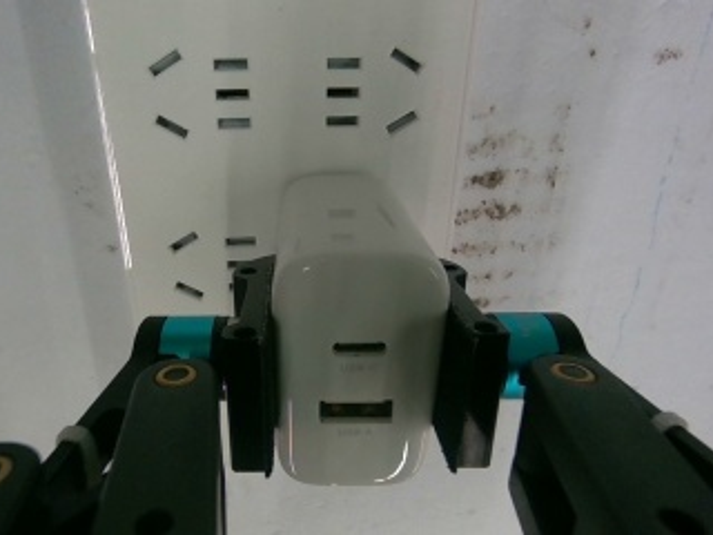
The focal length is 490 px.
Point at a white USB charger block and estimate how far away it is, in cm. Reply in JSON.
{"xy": [359, 335], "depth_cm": 8.0}
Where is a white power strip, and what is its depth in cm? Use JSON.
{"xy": [290, 134], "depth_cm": 11.3}
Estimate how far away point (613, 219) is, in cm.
16.0
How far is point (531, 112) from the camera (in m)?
0.14
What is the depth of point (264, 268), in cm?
11.3
